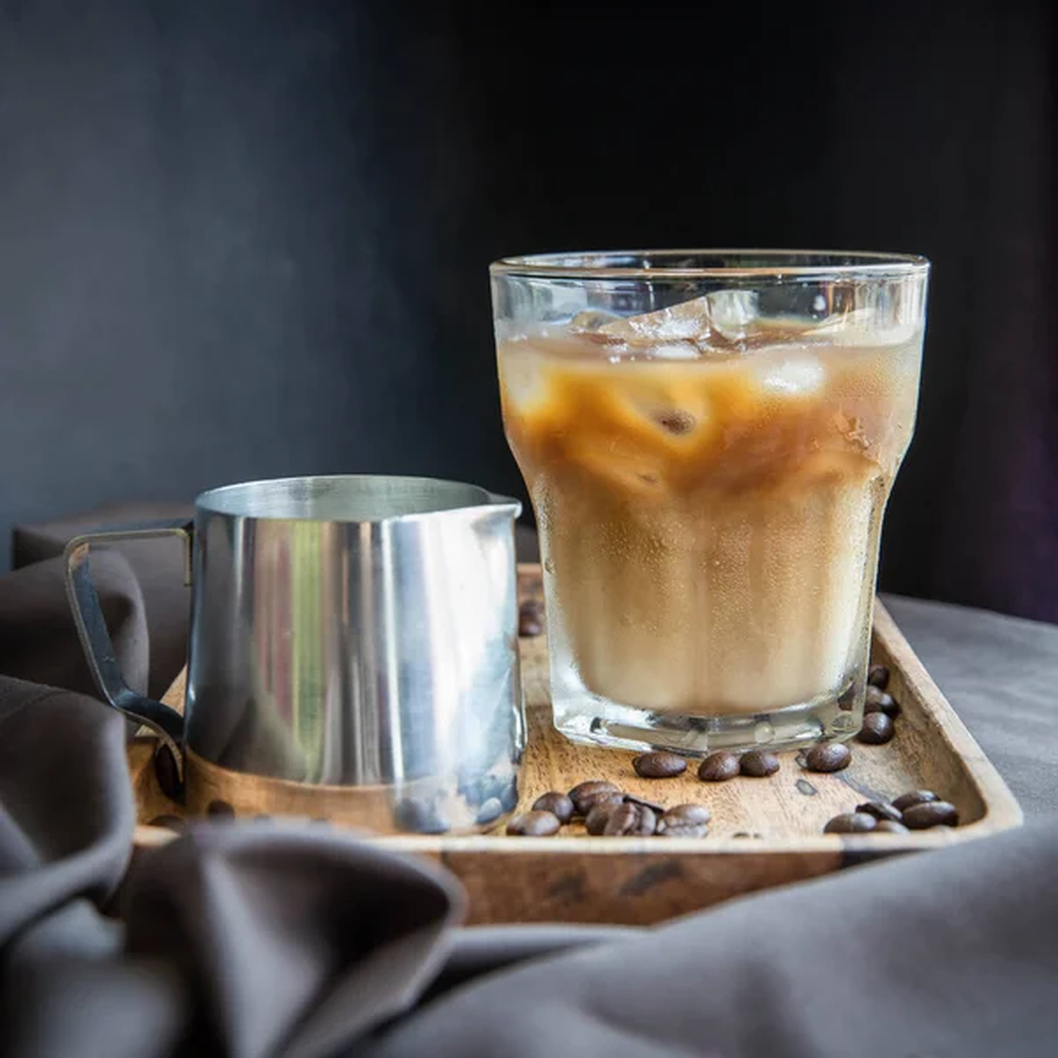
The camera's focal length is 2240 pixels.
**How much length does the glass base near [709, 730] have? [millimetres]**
66

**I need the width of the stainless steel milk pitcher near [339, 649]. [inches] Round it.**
3

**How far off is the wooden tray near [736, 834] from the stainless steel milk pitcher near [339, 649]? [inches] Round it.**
3

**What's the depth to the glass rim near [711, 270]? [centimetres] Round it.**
44

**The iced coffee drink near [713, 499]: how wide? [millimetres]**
101

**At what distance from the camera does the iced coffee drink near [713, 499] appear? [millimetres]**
466

